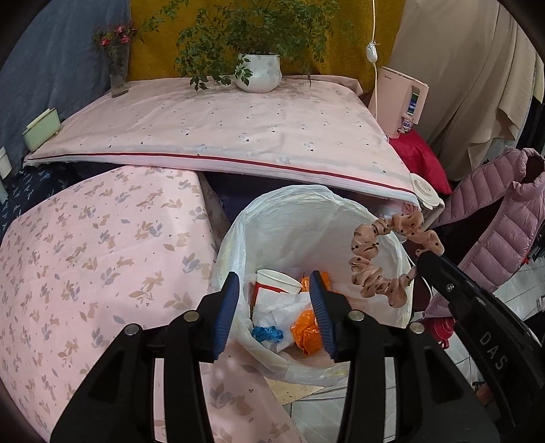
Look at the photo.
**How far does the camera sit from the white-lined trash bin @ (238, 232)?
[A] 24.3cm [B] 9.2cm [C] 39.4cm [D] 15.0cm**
[A]

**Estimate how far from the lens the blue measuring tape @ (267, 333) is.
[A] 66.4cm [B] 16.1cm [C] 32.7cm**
[C]

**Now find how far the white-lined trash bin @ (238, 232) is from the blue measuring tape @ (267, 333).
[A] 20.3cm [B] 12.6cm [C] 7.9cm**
[A]

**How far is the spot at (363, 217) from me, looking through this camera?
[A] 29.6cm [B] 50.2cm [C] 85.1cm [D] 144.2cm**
[A]

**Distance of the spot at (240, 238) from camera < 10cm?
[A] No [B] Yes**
[A]

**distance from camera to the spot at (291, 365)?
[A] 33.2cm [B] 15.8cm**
[B]

